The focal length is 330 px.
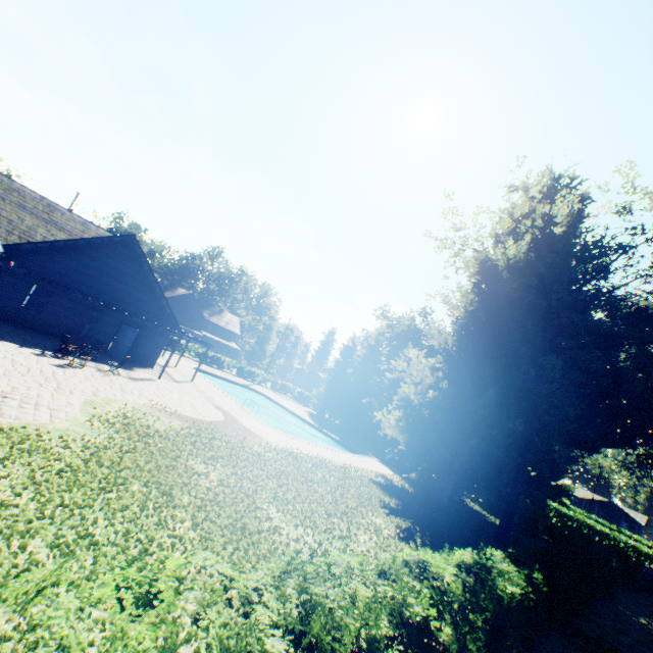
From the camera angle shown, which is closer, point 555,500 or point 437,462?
point 437,462

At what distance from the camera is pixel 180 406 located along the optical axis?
1656 centimetres

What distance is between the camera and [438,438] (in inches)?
792

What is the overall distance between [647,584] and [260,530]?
3371 centimetres

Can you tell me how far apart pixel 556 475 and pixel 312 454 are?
64654 mm

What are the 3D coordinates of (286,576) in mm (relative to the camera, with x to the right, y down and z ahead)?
(-477, 2967, 3867)

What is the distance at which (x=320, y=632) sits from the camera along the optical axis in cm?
324

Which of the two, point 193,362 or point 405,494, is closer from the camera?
point 405,494

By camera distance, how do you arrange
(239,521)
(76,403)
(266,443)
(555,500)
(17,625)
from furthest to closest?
(555,500) → (266,443) → (76,403) → (239,521) → (17,625)

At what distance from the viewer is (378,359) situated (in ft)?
136

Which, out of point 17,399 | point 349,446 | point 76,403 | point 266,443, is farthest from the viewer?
point 349,446

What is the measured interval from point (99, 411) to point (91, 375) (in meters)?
4.89

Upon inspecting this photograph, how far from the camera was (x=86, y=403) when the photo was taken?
1141 cm

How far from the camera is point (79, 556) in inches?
198

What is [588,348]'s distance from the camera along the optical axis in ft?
55.6

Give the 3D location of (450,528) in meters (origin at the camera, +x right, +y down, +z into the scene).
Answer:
(6.17, 10.03, 16.25)

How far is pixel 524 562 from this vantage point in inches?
345

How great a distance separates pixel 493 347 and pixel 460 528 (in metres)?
10.2

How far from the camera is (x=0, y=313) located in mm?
18203

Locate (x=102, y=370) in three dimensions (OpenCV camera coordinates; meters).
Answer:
(-11.52, 2.28, 16.80)

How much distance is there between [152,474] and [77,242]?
17.7 m

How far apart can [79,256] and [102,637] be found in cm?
2181

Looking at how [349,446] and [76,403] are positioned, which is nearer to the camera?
[76,403]
